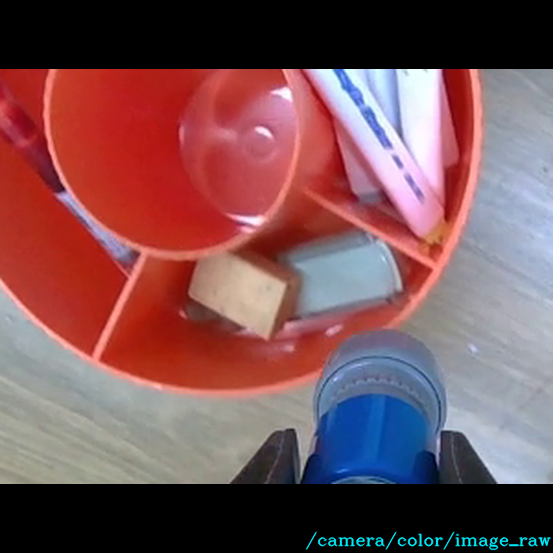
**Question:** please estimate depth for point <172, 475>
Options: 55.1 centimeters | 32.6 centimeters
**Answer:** 32.6 centimeters

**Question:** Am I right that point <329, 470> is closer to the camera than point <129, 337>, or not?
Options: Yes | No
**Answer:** Yes

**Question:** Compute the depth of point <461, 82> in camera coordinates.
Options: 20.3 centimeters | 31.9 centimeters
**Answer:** 20.3 centimeters

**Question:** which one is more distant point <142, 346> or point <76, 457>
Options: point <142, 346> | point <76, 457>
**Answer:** point <76, 457>

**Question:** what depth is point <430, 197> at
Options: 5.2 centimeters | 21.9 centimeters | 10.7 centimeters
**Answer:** 21.9 centimeters

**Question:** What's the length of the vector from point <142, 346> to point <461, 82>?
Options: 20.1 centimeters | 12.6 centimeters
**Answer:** 12.6 centimeters

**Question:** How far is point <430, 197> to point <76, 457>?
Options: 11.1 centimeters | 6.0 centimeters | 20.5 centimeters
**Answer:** 20.5 centimeters

